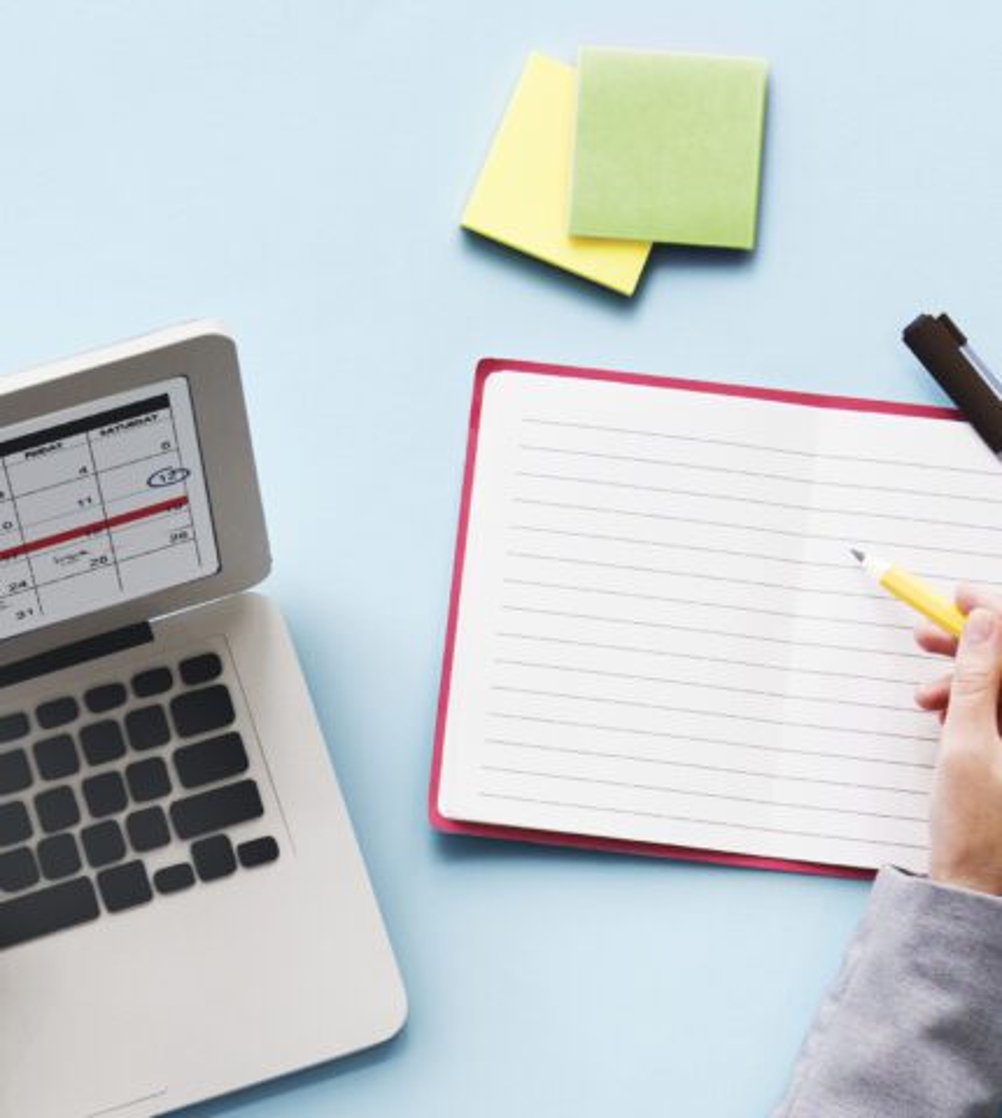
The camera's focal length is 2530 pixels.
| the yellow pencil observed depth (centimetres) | 98.4 |
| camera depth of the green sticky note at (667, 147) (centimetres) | 102.8 |
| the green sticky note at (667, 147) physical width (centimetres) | 7.9 |
